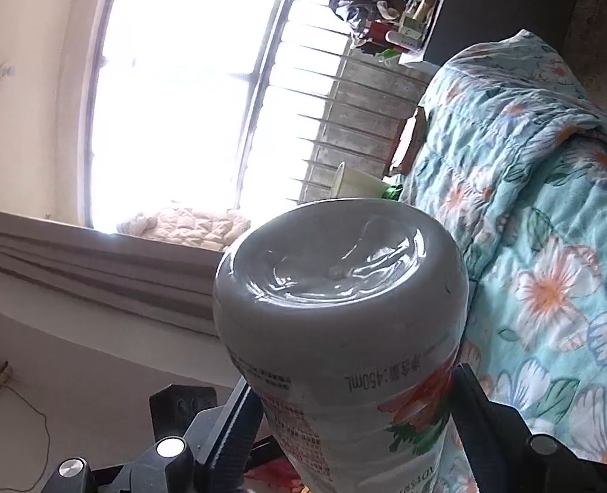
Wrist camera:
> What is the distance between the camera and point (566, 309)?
147 mm
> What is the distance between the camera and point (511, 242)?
216 mm
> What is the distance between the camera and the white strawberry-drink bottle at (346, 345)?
70 mm
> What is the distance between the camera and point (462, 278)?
80 mm
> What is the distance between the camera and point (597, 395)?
108 mm
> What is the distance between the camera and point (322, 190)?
2551 mm
